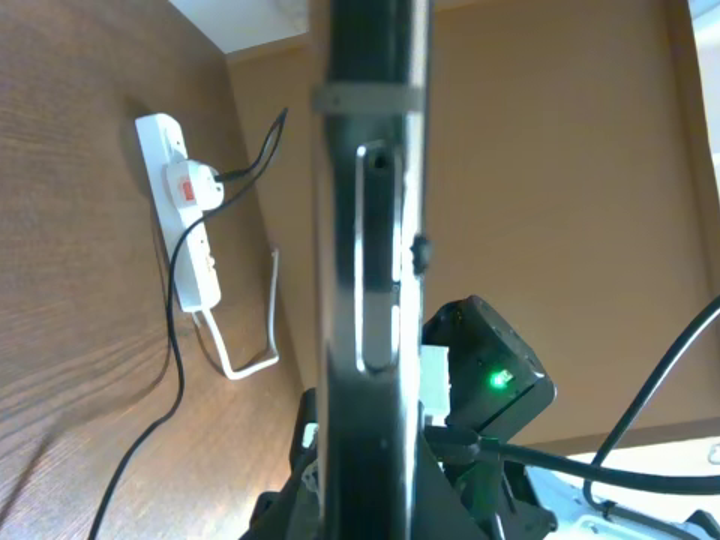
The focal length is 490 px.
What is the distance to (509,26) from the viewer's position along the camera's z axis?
2.607 feet

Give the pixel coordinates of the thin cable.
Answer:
(177, 401)

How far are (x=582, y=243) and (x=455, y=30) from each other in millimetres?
421

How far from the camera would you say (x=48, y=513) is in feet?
0.96

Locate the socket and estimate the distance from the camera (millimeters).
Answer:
(185, 197), 489 millimeters

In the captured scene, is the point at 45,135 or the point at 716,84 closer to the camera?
the point at 45,135

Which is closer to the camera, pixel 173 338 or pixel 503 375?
pixel 503 375

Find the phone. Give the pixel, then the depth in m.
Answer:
(366,225), 0.056 m

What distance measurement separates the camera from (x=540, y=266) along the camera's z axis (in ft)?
2.75

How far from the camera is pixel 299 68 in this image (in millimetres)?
863

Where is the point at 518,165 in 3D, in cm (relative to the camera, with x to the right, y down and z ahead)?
(27.0, -17.8, 81.9)

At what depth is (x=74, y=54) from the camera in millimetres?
417

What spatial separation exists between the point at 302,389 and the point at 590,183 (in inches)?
24.94

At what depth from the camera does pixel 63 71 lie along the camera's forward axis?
1.306 feet

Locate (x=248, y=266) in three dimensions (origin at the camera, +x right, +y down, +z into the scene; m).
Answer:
(-0.171, -0.006, 0.758)

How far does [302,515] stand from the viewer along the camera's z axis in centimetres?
5.9

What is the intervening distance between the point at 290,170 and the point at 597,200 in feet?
1.78

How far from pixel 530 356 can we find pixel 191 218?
15.18 inches

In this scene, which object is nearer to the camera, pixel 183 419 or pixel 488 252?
pixel 183 419

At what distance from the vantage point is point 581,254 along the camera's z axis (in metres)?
0.83
